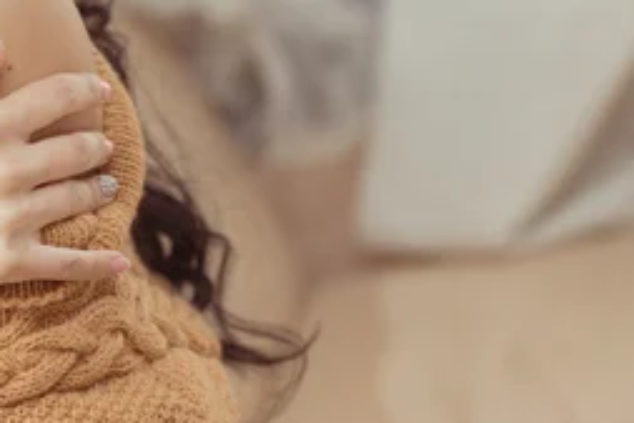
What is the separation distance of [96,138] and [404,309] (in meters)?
1.17

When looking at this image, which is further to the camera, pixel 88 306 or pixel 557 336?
pixel 557 336

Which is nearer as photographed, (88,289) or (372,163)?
(88,289)

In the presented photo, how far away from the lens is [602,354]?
212cm

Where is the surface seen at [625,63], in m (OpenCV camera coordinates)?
(0.36, -0.17, 2.35)

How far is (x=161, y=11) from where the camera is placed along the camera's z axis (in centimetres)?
228

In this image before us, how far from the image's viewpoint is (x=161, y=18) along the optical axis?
2293mm

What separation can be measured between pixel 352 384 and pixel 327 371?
43 millimetres

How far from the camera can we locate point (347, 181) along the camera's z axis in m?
2.50

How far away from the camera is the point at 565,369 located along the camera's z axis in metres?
2.10

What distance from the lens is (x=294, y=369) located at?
2074 millimetres

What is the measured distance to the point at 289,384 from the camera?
1844mm

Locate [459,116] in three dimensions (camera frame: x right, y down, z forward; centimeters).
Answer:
(17, -11, 239)

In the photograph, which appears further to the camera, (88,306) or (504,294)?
(504,294)

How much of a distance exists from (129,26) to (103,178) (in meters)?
1.05

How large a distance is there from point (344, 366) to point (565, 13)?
516 mm

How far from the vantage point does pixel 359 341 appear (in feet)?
7.28

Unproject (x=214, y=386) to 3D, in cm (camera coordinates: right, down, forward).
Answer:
(-7, 11, 127)

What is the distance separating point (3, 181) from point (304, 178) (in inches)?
53.8

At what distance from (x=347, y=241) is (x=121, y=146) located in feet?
4.23

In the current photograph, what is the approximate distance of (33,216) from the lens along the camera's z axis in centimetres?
111
